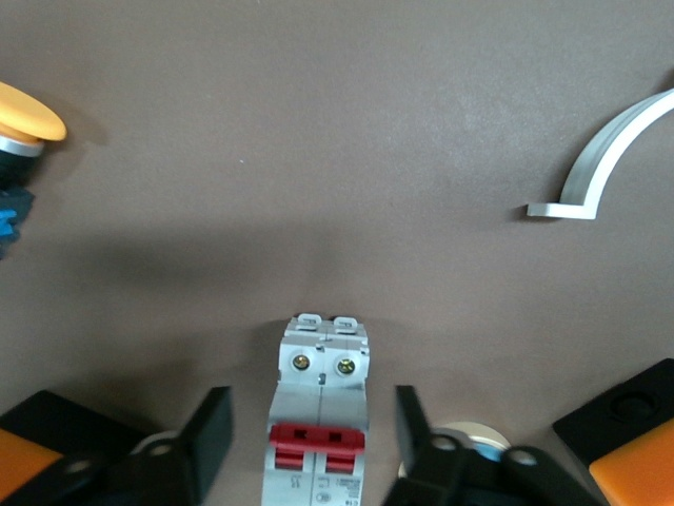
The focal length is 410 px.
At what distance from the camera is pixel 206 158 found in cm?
19.0

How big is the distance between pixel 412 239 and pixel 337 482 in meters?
0.11

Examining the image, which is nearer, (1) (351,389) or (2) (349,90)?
(1) (351,389)

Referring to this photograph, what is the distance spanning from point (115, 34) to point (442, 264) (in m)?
0.18

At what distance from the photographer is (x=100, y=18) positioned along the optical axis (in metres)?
0.18

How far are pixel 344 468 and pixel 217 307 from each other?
0.10 m

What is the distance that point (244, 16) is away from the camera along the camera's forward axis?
180mm

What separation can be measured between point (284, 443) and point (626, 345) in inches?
6.97

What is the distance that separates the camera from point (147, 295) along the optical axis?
0.655ft

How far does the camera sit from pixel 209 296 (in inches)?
7.87

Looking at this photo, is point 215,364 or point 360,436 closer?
point 360,436

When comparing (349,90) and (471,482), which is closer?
(471,482)

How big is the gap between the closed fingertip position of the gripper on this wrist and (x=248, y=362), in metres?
0.05

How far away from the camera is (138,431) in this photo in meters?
0.21

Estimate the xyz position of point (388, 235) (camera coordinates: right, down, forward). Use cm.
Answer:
(2.3, -0.9, 19.5)

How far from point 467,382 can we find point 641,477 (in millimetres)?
76

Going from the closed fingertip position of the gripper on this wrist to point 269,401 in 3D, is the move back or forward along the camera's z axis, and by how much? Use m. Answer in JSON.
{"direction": "forward", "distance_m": 0.044}

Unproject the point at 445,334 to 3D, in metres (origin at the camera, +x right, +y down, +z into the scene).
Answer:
(0.053, 0.040, 0.202)

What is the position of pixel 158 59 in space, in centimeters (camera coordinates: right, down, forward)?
(-8.2, -8.8, 18.3)

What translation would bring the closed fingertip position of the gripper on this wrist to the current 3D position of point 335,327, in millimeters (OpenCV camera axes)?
(9, -27, 23)

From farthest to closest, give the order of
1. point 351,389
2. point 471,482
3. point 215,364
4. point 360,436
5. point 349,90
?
1. point 215,364
2. point 349,90
3. point 351,389
4. point 360,436
5. point 471,482

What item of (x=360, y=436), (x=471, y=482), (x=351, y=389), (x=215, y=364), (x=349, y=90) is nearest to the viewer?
(x=471, y=482)

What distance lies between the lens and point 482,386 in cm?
20.7

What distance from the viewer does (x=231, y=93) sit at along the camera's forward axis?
0.18 m

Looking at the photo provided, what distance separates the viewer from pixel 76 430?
0.630 feet

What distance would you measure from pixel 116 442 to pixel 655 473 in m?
0.24

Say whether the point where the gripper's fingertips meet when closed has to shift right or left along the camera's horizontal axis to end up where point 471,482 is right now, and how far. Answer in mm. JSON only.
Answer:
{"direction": "right", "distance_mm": 44}
